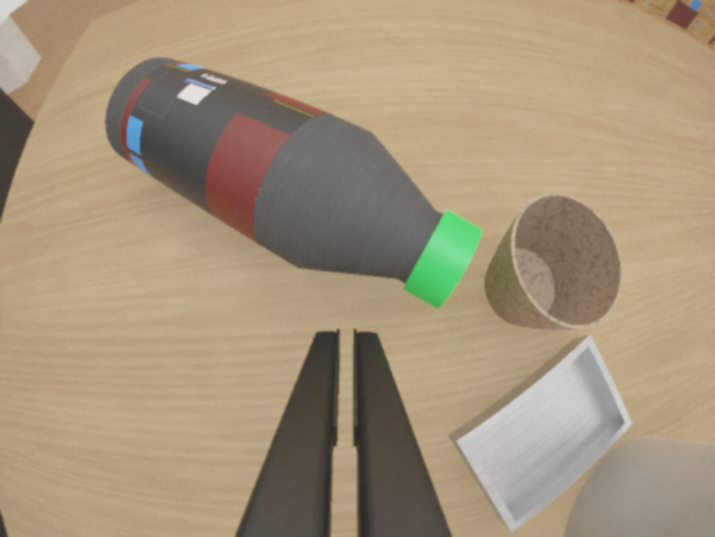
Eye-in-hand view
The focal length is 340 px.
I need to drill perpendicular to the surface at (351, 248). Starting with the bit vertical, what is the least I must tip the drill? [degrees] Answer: 57°
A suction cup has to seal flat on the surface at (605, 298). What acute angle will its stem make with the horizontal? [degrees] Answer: 6°
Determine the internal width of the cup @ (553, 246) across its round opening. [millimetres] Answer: 44 mm
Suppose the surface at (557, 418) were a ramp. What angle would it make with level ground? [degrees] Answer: 0°
